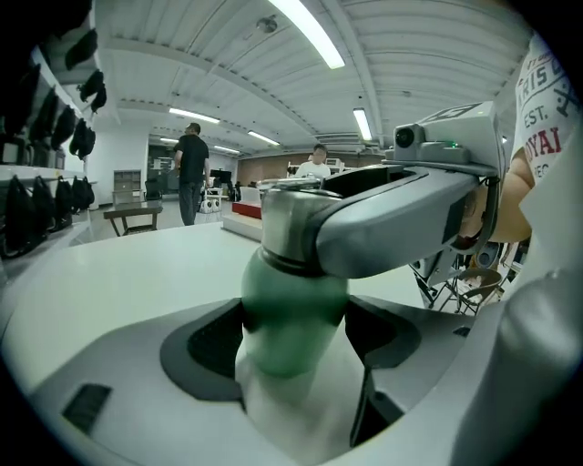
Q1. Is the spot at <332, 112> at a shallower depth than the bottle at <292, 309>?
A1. Nope

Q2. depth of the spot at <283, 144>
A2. 464.1 cm

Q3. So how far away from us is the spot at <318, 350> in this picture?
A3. 9.1 cm

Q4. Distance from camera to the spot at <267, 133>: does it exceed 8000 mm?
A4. Nope

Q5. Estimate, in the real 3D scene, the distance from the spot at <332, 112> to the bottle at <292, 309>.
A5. 372.2 cm

